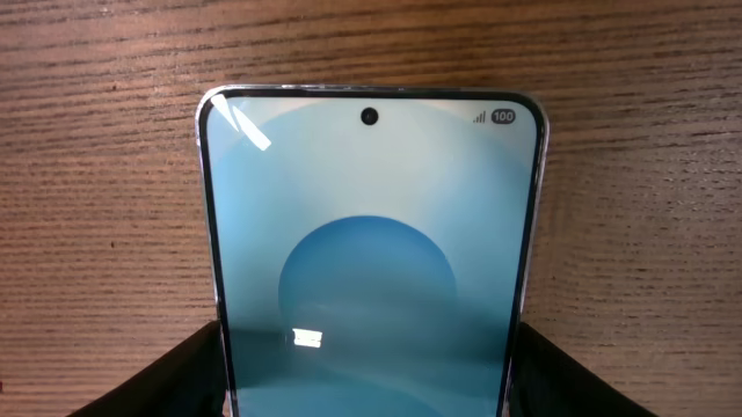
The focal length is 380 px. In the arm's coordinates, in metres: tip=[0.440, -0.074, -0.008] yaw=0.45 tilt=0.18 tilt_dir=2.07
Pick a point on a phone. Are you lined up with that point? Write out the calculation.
Phone: pixel (372, 181)
Spot straight below the gripper: (367, 342)
Gap right in the picture ~ 0.001 m
Gap up in the picture ~ 0.043 m
Picture right, in the arm's axes = (cos(yaw), sin(yaw)) = (cos(0.45), sin(0.45)) = (0.900, 0.435)
Picture up, in the arm's axes = (-sin(yaw), cos(yaw)) = (-0.435, 0.900)
Move = gap right * picture right + gap up * picture up = 0.001 * (0.900, 0.435) + 0.043 * (-0.435, 0.900) = (-0.018, 0.039) m
Target = tip + move = (0.440, -0.074) + (-0.018, 0.039) = (0.422, -0.035) m
Distance to move = sqrt((-0.018)**2 + 0.039**2) = 0.043 m
Lined up (within 0.02 m)? 0.043 >= 0.02, so no
